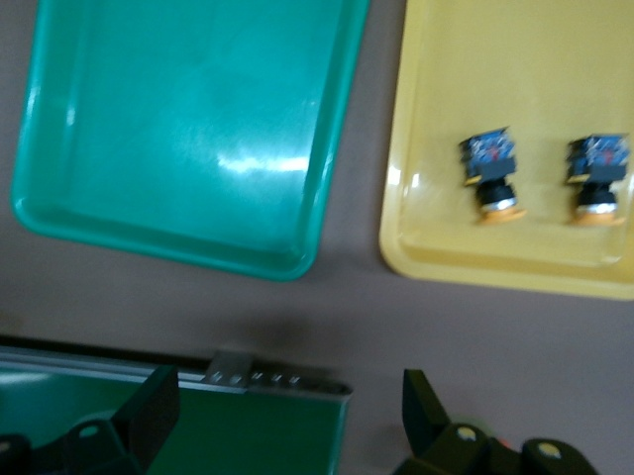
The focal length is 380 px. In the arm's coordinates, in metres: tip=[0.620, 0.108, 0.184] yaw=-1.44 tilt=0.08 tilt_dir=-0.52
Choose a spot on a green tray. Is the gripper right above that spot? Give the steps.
Green tray: at (183, 121)
Spot straight below the gripper: (295, 293)
Gap right in the image ≈ -0.096 m
Gap up in the image ≈ 0.155 m
Image right, in the arm's axes = (cos(yaw), sin(yaw)) = (cos(-1.44), sin(-1.44)) = (0.130, -0.991)
Image up, in the arm's axes = (-sin(yaw), cos(yaw)) = (0.991, 0.130)
Move = gap right * image right + gap up * image up = -0.096 * (0.130, -0.991) + 0.155 * (0.991, 0.130) = (0.141, 0.115) m
Target = tip + move = (0.620, 0.108) + (0.141, 0.115) = (0.761, 0.223) m
Length of the move = sqrt(0.141^2 + 0.115^2) = 0.182 m
Lined up (within 0.02 m)? 0.182 >= 0.02, so no
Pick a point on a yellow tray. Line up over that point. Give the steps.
Yellow tray: at (542, 68)
Spot straight below the gripper: (295, 293)
Gap right in the image ≈ 0.227 m
Gap up in the image ≈ 0.202 m
Image right, in the arm's axes = (cos(yaw), sin(yaw)) = (cos(-1.44), sin(-1.44)) = (0.130, -0.991)
Image up, in the arm's axes = (-sin(yaw), cos(yaw)) = (0.991, 0.130)
Move = gap right * image right + gap up * image up = 0.227 * (0.130, -0.991) + 0.202 * (0.991, 0.130) = (0.230, -0.199) m
Target = tip + move = (0.620, 0.108) + (0.230, -0.199) = (0.850, -0.091) m
Length of the move = sqrt(0.230^2 + (-0.199)^2) = 0.304 m
Lined up already (within 0.02 m)? 0.304 >= 0.02, so no
